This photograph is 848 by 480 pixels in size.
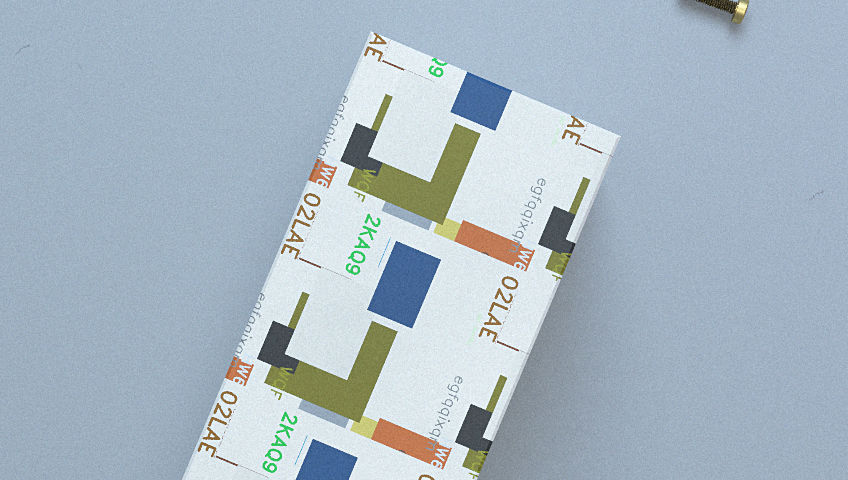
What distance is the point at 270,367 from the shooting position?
575mm

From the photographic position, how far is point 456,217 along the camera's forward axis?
1.887 feet

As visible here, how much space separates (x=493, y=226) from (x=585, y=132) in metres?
0.032

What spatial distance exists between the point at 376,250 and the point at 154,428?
11.2 cm

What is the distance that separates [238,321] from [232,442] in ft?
0.272

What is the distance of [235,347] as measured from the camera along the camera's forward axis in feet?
2.141

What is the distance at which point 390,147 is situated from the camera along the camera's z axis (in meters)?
0.575

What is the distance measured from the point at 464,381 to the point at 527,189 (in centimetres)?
5.0

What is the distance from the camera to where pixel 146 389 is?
0.653 meters

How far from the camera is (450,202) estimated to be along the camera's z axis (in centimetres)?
57.5

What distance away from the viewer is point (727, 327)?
65.3 cm

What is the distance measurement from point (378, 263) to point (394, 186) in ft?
0.064

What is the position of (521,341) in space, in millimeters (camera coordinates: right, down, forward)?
(24, 25, 575)

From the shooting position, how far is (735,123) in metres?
0.653

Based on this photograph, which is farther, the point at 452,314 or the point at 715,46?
the point at 715,46

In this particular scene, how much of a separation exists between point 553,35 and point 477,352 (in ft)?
0.388

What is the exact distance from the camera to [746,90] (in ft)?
2.144

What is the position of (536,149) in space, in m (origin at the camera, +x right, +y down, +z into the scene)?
(0.028, -0.022, 0.575)

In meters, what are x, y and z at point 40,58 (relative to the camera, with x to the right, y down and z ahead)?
(-0.108, -0.051, 0.654)

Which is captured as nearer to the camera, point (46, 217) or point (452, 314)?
point (452, 314)
